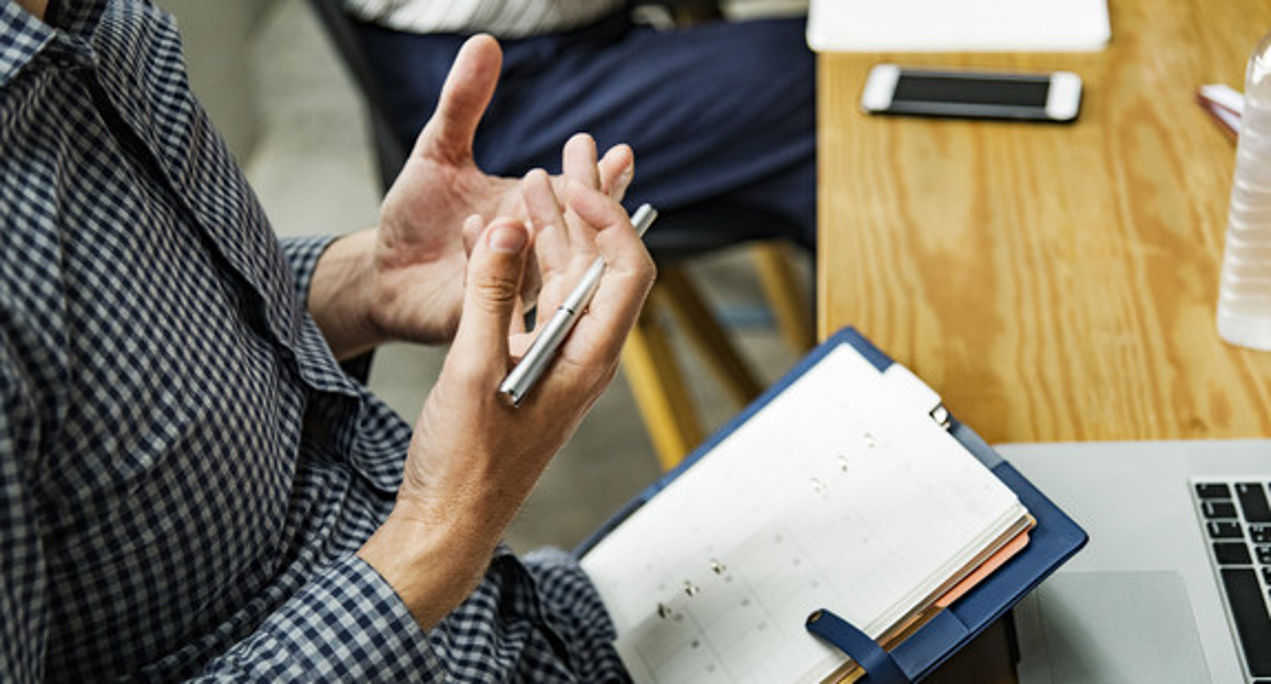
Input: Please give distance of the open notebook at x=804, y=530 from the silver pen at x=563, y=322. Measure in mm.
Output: 164
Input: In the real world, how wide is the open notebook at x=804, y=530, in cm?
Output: 15.4
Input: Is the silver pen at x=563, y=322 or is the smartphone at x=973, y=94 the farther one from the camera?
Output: smartphone
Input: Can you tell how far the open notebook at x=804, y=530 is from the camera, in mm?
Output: 1105
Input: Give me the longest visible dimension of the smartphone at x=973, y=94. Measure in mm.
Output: 137
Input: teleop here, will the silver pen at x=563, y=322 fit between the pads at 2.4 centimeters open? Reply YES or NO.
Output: YES
